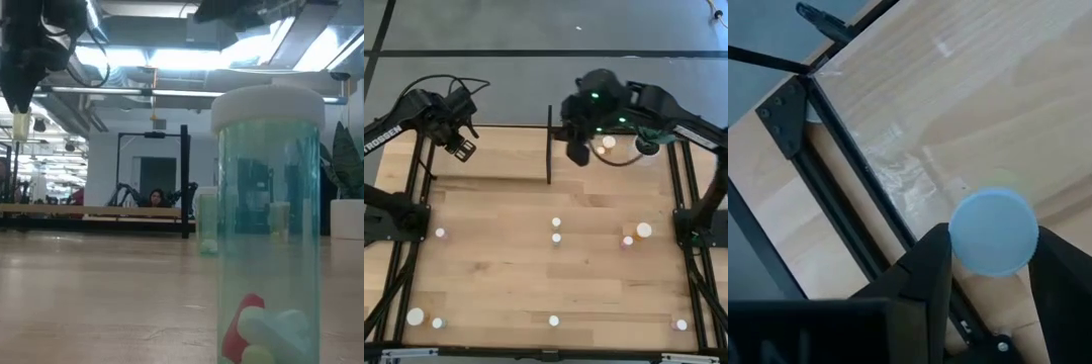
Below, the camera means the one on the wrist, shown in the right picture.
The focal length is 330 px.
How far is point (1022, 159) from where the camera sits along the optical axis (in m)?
0.248

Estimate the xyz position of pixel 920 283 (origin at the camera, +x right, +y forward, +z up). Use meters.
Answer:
(0.002, 0.067, -0.021)

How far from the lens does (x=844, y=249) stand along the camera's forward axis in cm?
37.5

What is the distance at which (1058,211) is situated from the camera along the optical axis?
285 millimetres

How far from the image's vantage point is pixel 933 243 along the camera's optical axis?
8.9cm

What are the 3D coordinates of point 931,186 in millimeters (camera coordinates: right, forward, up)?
(19, 281, -4)

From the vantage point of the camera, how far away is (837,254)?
38.1 cm

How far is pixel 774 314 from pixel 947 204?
24.5 cm

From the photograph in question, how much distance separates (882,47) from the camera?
0.903ft

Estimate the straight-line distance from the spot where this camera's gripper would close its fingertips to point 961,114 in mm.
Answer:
172

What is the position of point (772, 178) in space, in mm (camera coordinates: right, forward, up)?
(-152, 396, 4)

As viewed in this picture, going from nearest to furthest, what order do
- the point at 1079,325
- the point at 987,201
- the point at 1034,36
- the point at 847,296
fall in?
1. the point at 1079,325
2. the point at 987,201
3. the point at 1034,36
4. the point at 847,296

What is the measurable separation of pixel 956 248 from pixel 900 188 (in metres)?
0.199

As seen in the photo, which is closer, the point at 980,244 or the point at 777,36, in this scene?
the point at 980,244

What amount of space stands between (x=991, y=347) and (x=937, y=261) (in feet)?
0.927

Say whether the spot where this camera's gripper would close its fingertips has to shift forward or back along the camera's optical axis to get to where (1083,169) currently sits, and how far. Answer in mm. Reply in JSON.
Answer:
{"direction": "forward", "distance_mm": 126}

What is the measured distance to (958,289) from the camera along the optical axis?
331 millimetres

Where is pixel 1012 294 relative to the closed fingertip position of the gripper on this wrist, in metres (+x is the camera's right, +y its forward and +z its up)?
(0.074, 0.208, -0.093)

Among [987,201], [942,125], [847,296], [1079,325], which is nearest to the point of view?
[1079,325]

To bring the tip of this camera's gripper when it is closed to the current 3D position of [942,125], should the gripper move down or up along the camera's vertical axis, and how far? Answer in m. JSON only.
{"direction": "up", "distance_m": 0.066}

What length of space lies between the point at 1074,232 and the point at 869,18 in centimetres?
26.8

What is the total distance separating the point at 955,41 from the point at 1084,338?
0.238 m

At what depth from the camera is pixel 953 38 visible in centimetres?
25.2

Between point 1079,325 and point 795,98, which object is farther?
point 795,98

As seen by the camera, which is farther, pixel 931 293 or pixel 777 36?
pixel 777 36

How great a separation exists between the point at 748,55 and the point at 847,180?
14.8 centimetres

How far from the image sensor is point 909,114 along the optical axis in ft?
0.909
